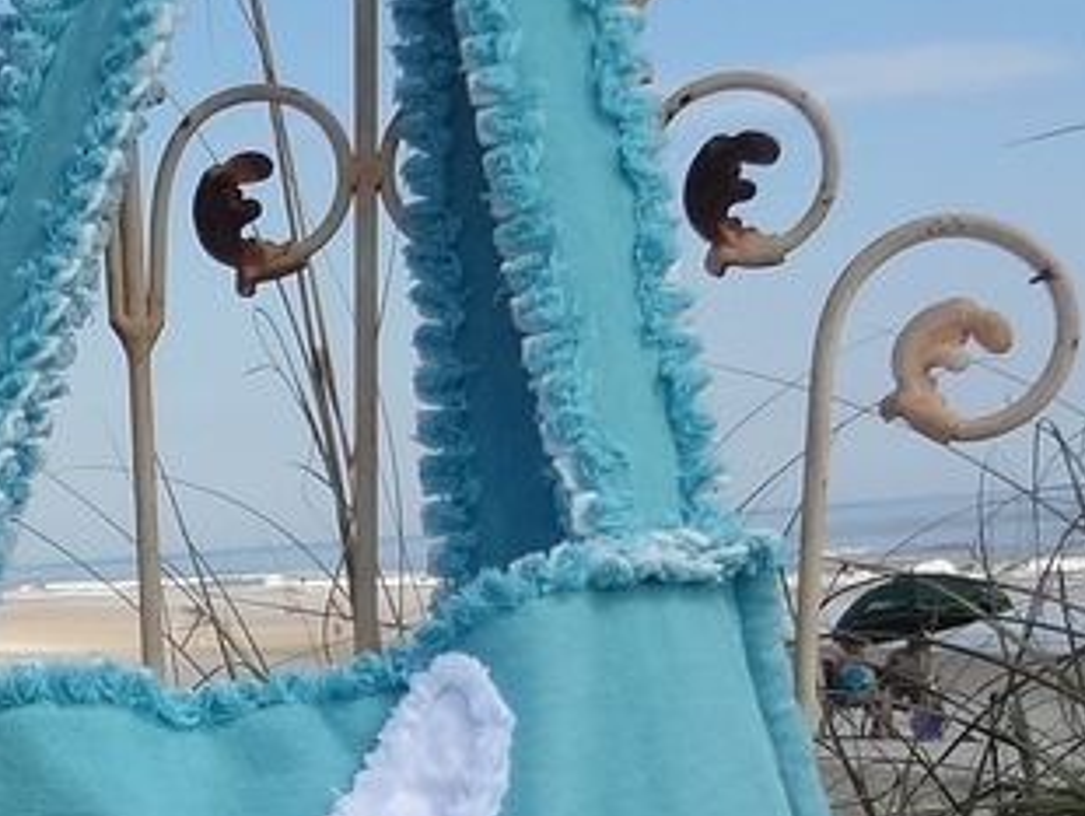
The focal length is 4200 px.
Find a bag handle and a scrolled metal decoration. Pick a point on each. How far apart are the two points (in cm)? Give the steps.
Bag handle: at (470, 99), depth ≈ 124.2 cm
Scrolled metal decoration: at (918, 383), depth ≈ 133.8 cm
Gap in the image plane ≈ 16.2 cm
Depth gap = 133.8 - 124.2 = 9.6 cm
Total distance = √(gap in the image plane² + depth gap²) = √(16.2² + 9.6²) = 18.8 cm
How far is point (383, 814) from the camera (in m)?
1.16
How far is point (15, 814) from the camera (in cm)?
115.0
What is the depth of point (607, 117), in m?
1.24
